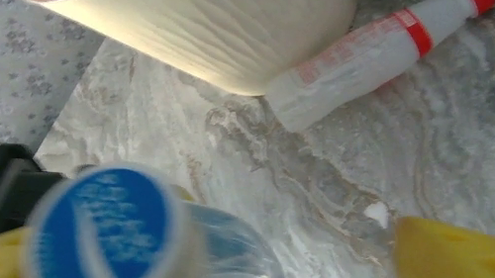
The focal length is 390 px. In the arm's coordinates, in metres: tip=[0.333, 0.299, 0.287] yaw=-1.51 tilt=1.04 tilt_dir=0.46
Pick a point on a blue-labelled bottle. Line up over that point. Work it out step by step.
Blue-labelled bottle: at (95, 244)
Spot straight below the gripper: (238, 238)
Gap right in the image ≈ -0.006 m
Gap up in the image ≈ -0.004 m
Image right, in the arm's axes = (cos(yaw), sin(yaw)) = (cos(-1.51), sin(-1.51)) = (0.061, -0.998)
Image up, in the arm's axes = (-sin(yaw), cos(yaw)) = (0.998, 0.061)
Move = gap right × image right + gap up × image up = -0.006 × (0.061, -0.998) + (-0.004) × (0.998, 0.061) = (-0.004, 0.006) m
Goal = tip + move = (0.333, 0.299) + (-0.004, 0.006) = (0.329, 0.305) m
Length of the move = √((-0.004)² + 0.006²) = 0.007 m
Lined up to begin with (within 0.02 m)? 0.007 < 0.02, so yes
